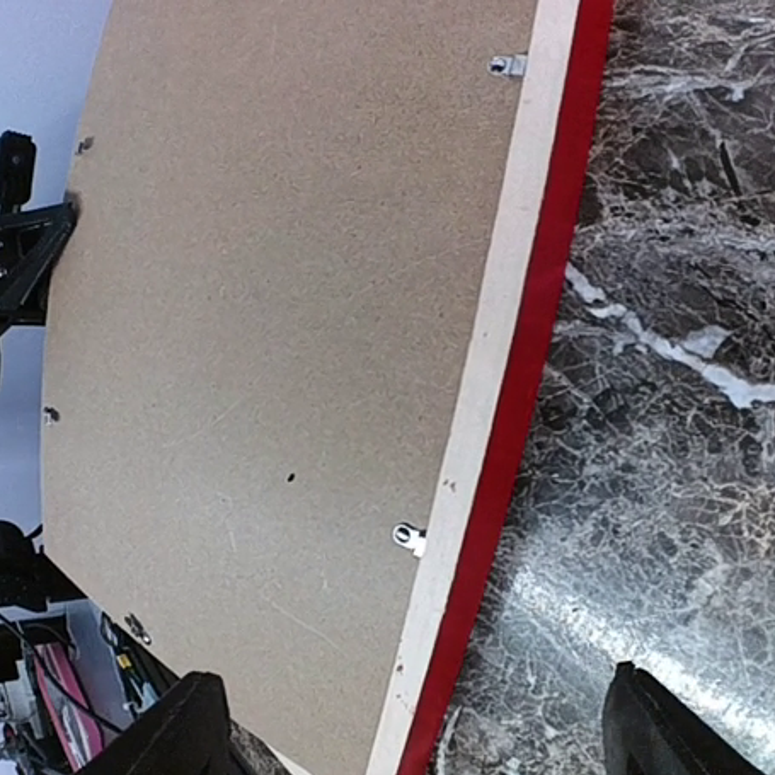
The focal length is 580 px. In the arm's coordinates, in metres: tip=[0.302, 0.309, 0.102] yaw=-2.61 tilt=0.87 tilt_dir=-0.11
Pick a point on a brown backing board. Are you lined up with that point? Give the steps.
Brown backing board: at (287, 183)
Spot straight below the gripper: (630, 590)
Error right in the image: about -0.110 m
Error up in the image: about 0.142 m
Image right, in the arm's axes = (cos(yaw), sin(yaw)) = (cos(-2.61), sin(-2.61)) = (-0.862, -0.507)
Image up, in the arm's axes = (-sin(yaw), cos(yaw)) = (0.507, -0.862)
Move = error right * image right + error up * image up = -0.110 * (-0.862, -0.507) + 0.142 * (0.507, -0.862) = (0.167, -0.067) m
Goal = tip + move = (0.302, 0.309) + (0.167, -0.067) = (0.469, 0.242) m
Distance to move = sqrt(0.167^2 + (-0.067)^2) = 0.180 m
Lined up (within 0.02 m)? 0.180 >= 0.02, so no
